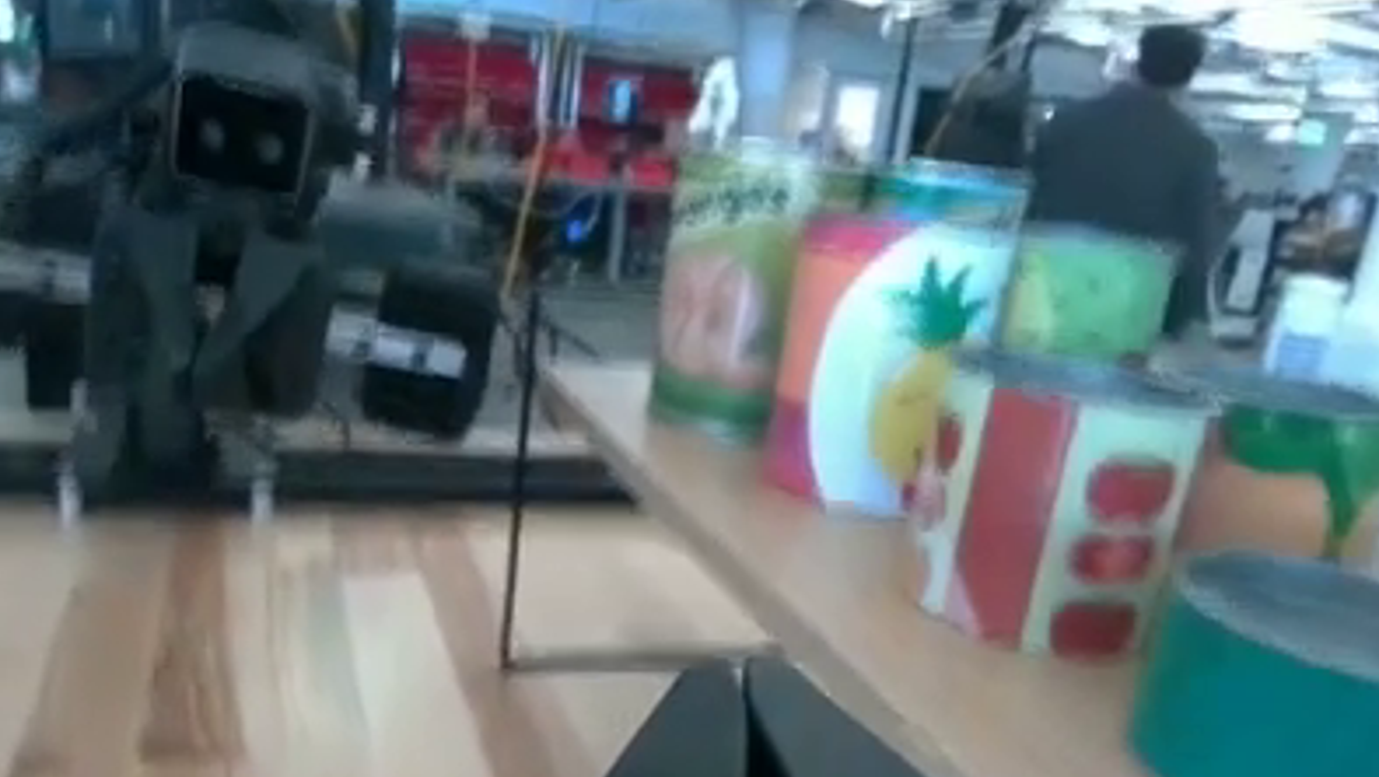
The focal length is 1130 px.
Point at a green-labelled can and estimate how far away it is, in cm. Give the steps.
Position in the image: (747, 197)
Endpoints: (681, 421), (773, 146)
Size in the image = sqrt((773 - 681)**2 + (421 - 146)**2) = 290 px
True size ~ 10.2 cm
Distance = focal length * true size / size in the image = 1130 * 10.2 / 290 = 39.7 cm
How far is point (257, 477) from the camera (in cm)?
70.7
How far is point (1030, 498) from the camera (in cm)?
24.8
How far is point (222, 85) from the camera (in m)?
0.363
